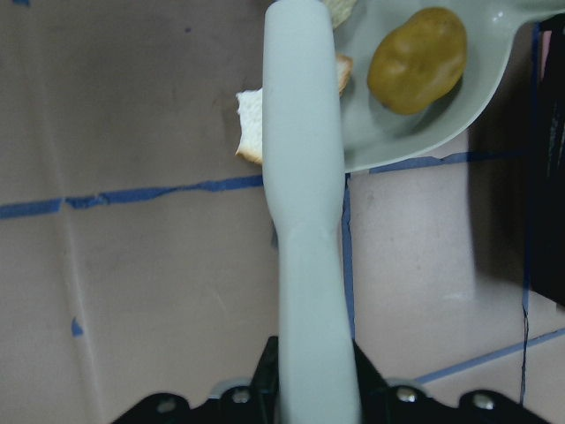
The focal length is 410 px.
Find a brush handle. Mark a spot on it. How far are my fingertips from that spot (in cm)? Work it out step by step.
Where the fingertips would meet: pixel (316, 360), depth ≈ 16.0 cm
Brush handle: pixel (303, 146), depth ≈ 14.5 cm
Ahead = object depth - fingertip depth = 14.5 - 16.0 = -1.5 cm
Right of the fingertips ≈ -0.6 cm
Down from the fingertips ≈ -8.1 cm
Distance = sqrt(ahead^2 + right^2 + down^2) = sqrt((-1.5)^2 + (-0.6)^2 + (-8.1)^2) = 8.3 cm
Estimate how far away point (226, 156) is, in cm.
33.9
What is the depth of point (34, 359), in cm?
31.2
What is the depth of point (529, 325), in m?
0.500
